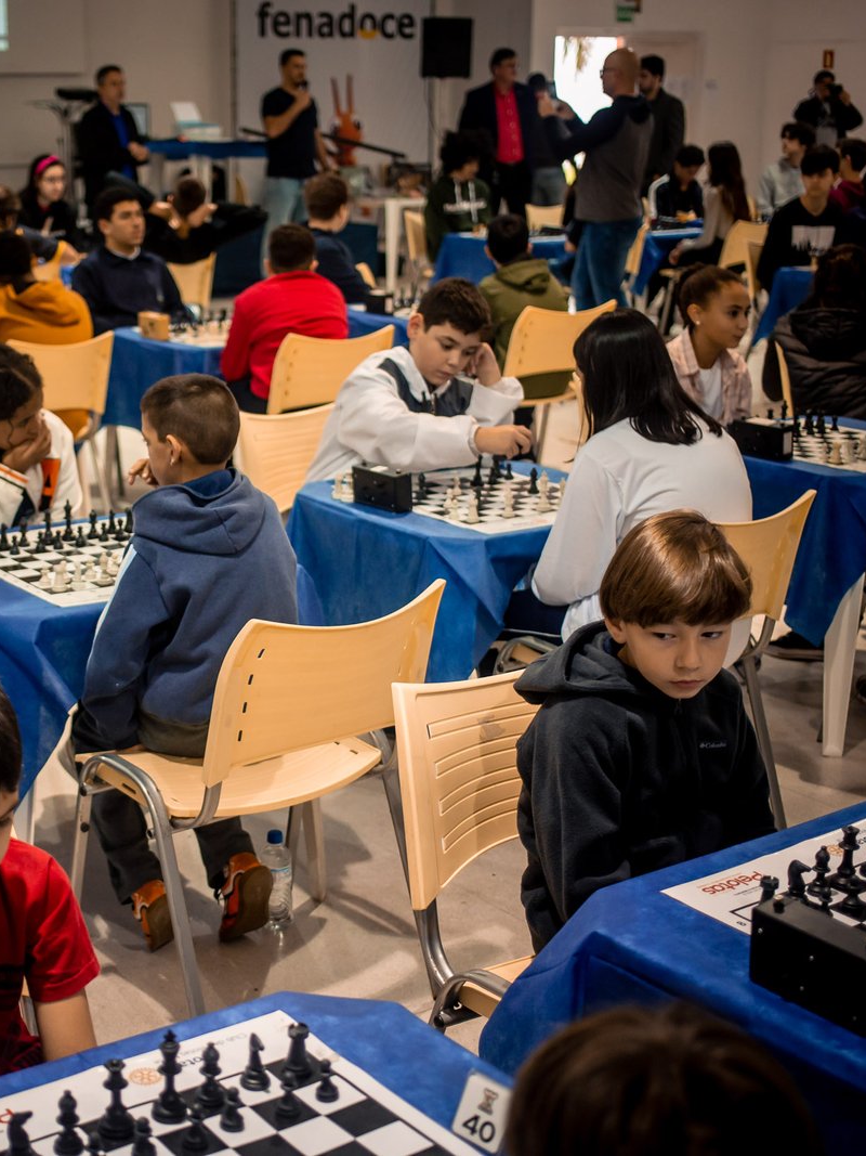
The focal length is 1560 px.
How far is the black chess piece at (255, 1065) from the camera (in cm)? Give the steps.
Opposite edges: (256, 1033), (244, 1089)
Actual size ≈ 5.5 cm
Size in the image = √((256 − 244)² + (1089 − 1033)²) = 57 px
Depth = focal length × actual size / size in the image = 1560 × 5.5 / 57 = 150.5 cm
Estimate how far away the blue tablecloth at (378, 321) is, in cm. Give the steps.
Opposite edges: (348, 320), (406, 332)
Actual size ≈ 26.3 cm
Size in the image = √((406 − 348)² + (332 − 320)²) = 59 px
Depth = focal length × actual size / size in the image = 1560 × 26.3 / 59 = 695.4 cm
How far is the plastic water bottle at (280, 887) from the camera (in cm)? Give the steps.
Opposite edges: (271, 829), (283, 929)
Actual size ≈ 21.8 cm
Size in the image = √((283 − 271)² + (929 − 829)²) = 101 px
Depth = focal length × actual size / size in the image = 1560 × 21.8 / 101 = 336.7 cm
